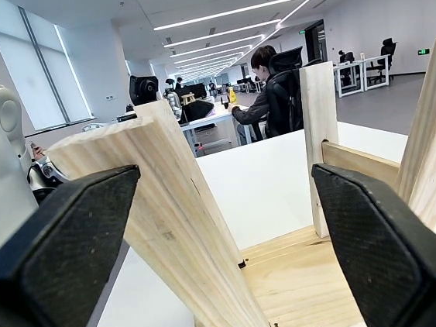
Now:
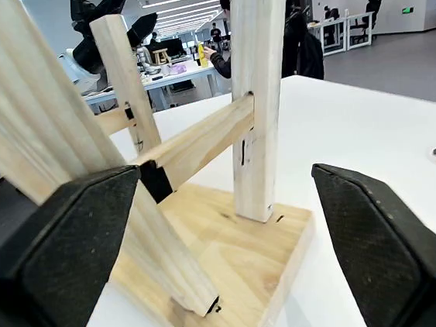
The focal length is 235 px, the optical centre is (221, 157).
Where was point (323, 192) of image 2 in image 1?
on the gripper
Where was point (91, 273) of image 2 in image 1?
on the gripper
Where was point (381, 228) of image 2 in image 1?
on the gripper
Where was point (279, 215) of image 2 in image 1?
hidden
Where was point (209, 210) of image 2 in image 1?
[306, 270]
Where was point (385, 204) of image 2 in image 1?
on the gripper
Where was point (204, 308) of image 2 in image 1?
out of view
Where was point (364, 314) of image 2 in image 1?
on the gripper
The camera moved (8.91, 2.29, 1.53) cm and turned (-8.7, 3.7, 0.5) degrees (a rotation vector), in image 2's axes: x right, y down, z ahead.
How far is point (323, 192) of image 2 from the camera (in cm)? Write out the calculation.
Match in image 1: it moves with the camera, so can't triangulate
Depth by eye ~ 9.3 cm
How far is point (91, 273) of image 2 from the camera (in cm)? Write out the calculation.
Match in image 1: it moves with the camera, so can't triangulate
Depth by eye ~ 6.8 cm
